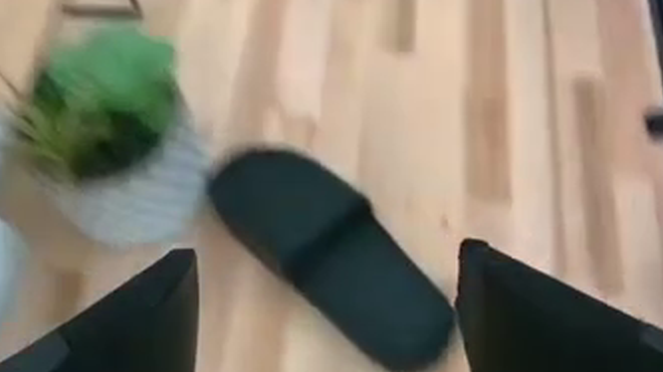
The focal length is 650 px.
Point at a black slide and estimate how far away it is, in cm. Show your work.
Location: (289, 207)
Opposite edges: (233, 159), (446, 347)
Apparent span = sqrt((446 - 233)**2 + (347 - 159)**2) = 284 px
Physical span ~ 23.0 cm
Depth = focal length * physical span / apparent span = 650 * 23.0 / 284 = 52.6 cm
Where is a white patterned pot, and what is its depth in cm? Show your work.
Location: (130, 207)
Opposite edges: (76, 224), (206, 155)
Apparent span = sqrt((206 - 76)**2 + (224 - 155)**2) = 147 px
Physical span ~ 11.9 cm
Depth = focal length * physical span / apparent span = 650 * 11.9 / 147 = 52.6 cm
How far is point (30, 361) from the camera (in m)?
0.067
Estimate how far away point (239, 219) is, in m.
0.527
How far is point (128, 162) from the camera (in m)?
0.456
